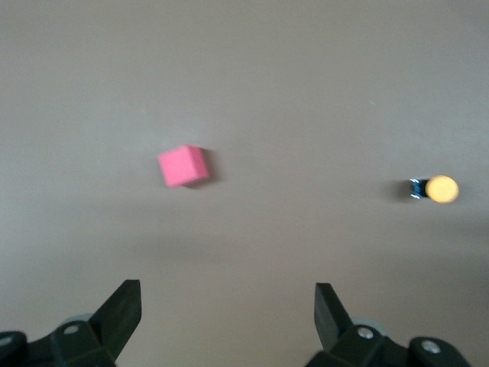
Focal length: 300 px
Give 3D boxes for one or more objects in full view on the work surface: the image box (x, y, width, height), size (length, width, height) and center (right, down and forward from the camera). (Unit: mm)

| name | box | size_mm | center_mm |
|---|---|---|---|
| small bottle with yellow cap | [410, 175, 49, 28] | [41, 36, 77] | [289, 7, 453] |
| pink cube | [158, 145, 51, 42] | [71, 65, 60] | [-105, -30, 548] |

